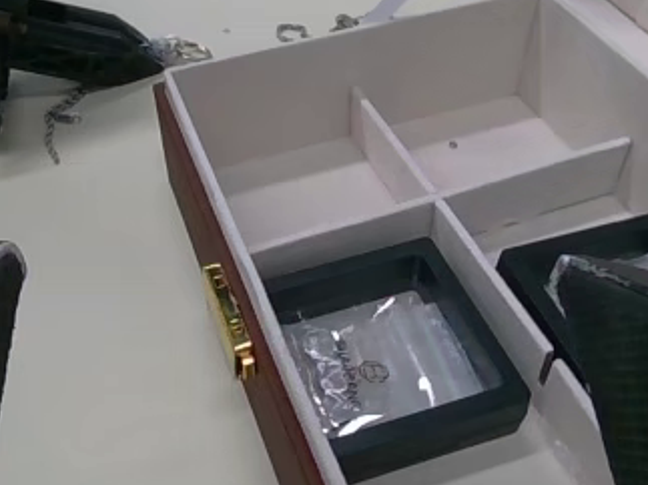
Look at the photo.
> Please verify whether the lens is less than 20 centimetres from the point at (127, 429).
no
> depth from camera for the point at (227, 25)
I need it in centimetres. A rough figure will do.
approximately 41 centimetres
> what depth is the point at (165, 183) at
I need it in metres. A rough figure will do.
approximately 0.33 metres
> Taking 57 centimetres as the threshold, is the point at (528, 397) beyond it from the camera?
no
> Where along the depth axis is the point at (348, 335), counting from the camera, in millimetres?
approximately 265 millimetres
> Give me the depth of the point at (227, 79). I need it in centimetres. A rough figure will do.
approximately 30 centimetres
